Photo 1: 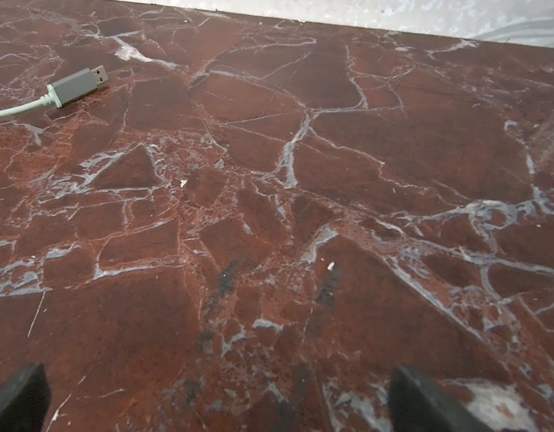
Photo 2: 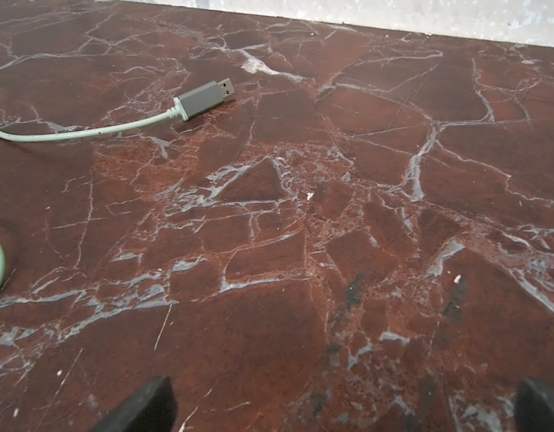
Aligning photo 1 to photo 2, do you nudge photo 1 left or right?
right
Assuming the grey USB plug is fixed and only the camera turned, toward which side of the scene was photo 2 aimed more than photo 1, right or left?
left
